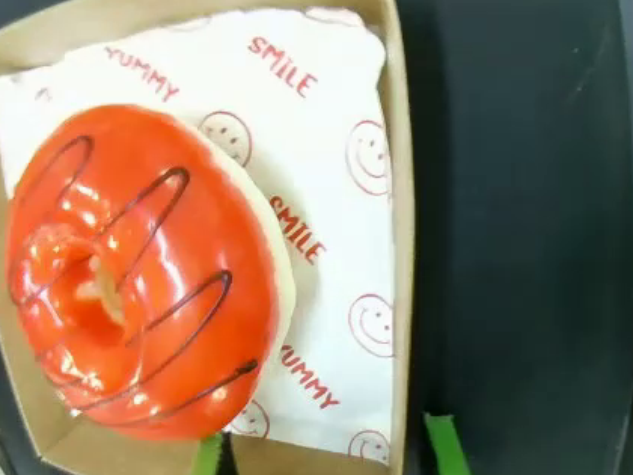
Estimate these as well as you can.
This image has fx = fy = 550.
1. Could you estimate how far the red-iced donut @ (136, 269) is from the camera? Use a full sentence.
Along the camera's viewing axis, the red-iced donut @ (136, 269) is 118 mm out.
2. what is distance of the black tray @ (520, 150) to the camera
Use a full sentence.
The distance between the lens and the black tray @ (520, 150) is 125 mm.
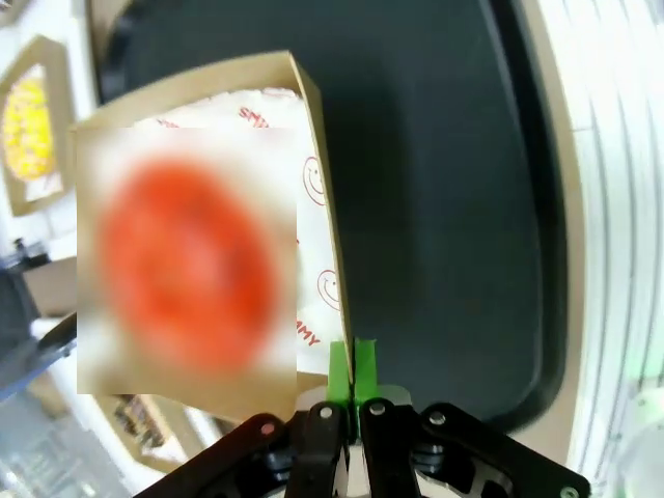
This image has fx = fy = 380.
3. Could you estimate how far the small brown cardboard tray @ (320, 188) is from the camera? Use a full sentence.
Along the camera's viewing axis, the small brown cardboard tray @ (320, 188) is 132 mm out.
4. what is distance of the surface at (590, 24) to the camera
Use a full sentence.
The distance between the lens and the surface at (590, 24) is 222 mm.
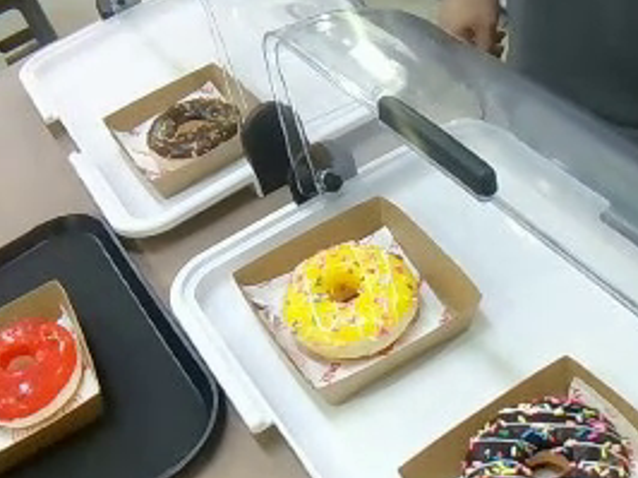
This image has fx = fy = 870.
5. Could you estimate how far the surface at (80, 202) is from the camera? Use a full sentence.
Along the camera's viewing axis, the surface at (80, 202) is 819 mm out.
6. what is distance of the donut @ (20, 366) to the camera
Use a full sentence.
The distance between the lens and the donut @ (20, 366) is 626 mm.
